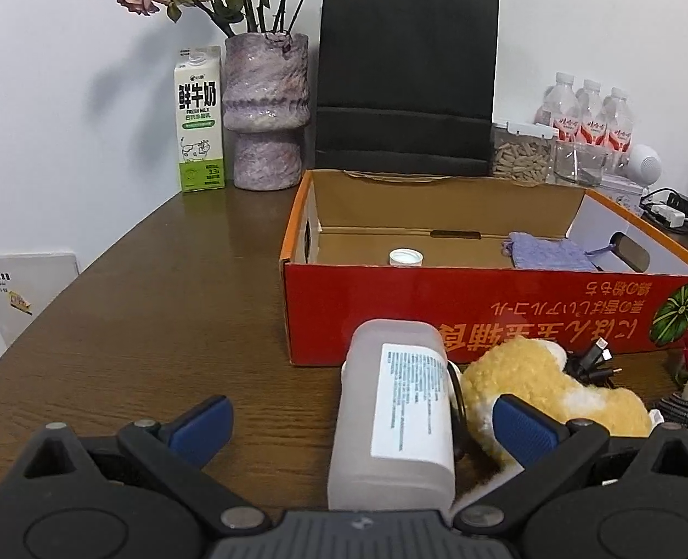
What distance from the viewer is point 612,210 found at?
1.232 feet

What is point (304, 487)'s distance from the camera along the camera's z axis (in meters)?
0.173

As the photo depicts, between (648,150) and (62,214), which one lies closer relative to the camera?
(648,150)

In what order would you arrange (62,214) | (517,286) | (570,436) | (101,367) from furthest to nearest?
(62,214) > (101,367) > (517,286) > (570,436)

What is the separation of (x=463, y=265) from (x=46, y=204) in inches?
35.12

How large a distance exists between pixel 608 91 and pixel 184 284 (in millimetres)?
775

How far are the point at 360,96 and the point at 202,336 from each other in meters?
0.422

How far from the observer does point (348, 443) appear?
4.90 inches

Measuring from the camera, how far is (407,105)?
0.547m

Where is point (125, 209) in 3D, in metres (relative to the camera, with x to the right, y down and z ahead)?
(-0.449, -0.147, 0.751)

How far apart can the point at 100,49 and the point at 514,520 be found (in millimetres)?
890

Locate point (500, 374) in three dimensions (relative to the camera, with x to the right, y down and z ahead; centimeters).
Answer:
(7.0, 4.3, 17.2)

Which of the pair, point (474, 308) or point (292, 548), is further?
point (474, 308)

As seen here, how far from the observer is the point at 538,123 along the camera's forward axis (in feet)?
2.054

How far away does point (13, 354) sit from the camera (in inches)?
9.74

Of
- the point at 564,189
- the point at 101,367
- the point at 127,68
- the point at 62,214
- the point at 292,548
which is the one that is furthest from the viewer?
the point at 62,214

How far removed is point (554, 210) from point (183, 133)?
21.34 inches

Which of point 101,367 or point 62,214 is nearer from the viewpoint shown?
point 101,367

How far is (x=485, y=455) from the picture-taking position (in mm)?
183

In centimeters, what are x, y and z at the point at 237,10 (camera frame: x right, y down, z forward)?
(-15.8, -39.2, 48.9)

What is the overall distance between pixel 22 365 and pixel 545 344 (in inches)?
13.87

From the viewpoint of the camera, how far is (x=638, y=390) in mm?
220

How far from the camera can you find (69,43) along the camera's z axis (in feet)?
1.928
